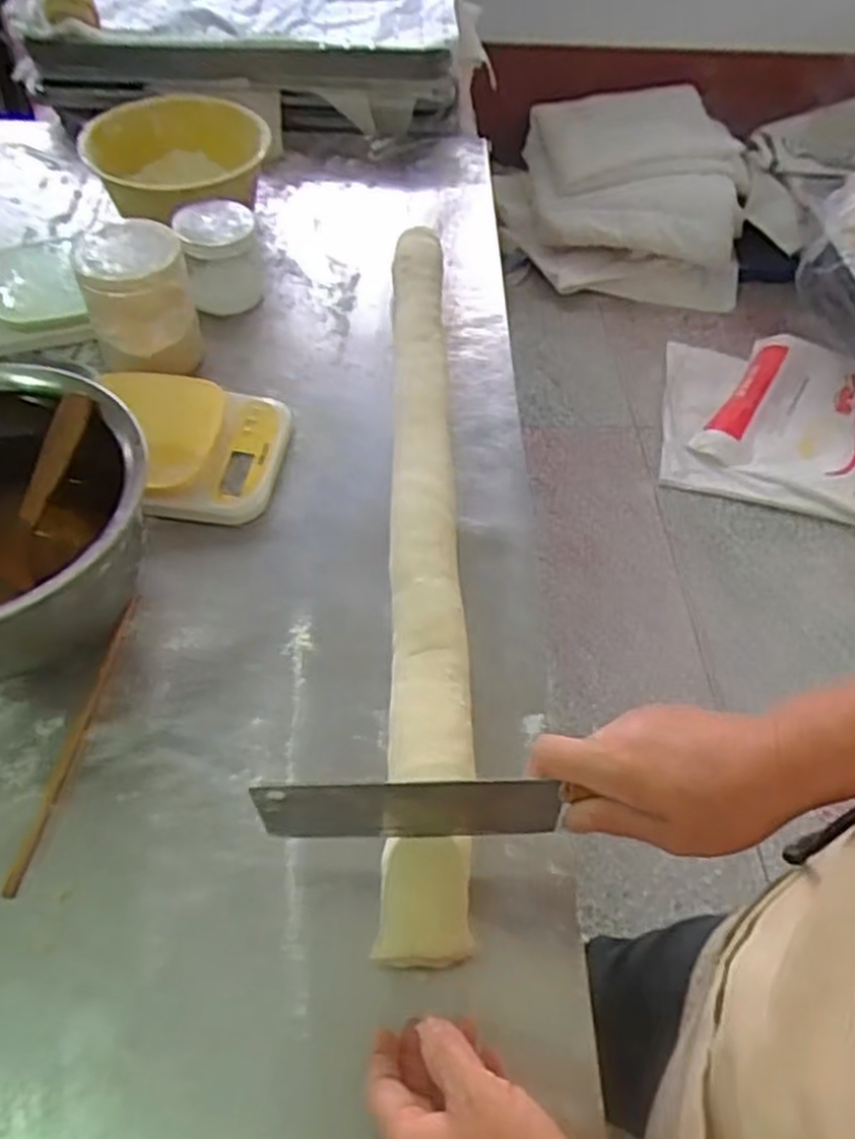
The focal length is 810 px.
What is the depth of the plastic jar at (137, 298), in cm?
79.5
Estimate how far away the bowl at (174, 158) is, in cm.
94.0
